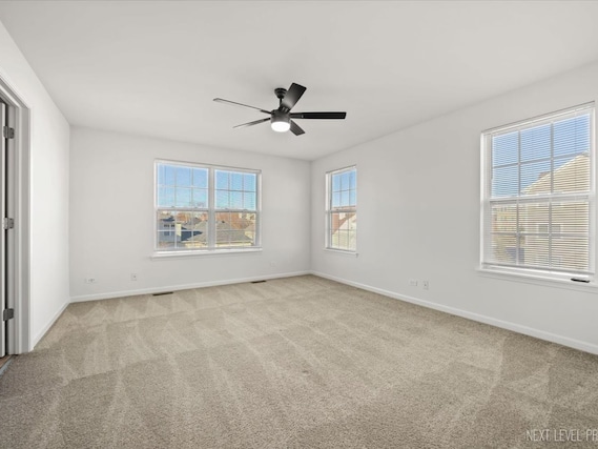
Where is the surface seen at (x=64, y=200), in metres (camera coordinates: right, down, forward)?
(-3.39, -0.35, 4.33)

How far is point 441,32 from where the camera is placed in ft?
7.35

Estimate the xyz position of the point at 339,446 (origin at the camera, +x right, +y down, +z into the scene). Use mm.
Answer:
(234, 1237, 1581)

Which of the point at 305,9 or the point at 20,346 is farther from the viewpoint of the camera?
the point at 20,346

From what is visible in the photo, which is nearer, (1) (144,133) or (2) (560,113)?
(2) (560,113)

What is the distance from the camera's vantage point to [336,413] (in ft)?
6.08

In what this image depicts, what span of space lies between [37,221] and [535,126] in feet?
18.1

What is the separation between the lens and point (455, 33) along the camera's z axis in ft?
7.36

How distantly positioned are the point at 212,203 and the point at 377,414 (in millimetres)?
4814

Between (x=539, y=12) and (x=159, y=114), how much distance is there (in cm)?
424

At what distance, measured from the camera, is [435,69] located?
9.12ft

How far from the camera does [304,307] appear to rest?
13.8 feet

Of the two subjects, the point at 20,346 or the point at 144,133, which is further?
the point at 144,133

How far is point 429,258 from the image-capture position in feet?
13.5

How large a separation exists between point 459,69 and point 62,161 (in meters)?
5.17

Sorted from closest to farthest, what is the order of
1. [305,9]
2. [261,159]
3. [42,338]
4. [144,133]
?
[305,9] < [42,338] < [144,133] < [261,159]

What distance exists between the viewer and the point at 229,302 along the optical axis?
14.8 feet

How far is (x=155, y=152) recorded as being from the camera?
522cm

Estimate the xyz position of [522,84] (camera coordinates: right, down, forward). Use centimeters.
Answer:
(247, -154, 302)

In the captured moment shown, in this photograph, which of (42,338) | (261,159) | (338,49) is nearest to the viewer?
(338,49)

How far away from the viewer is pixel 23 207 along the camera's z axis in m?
2.87

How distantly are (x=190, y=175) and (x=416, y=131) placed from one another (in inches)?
162

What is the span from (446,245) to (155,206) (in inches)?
191
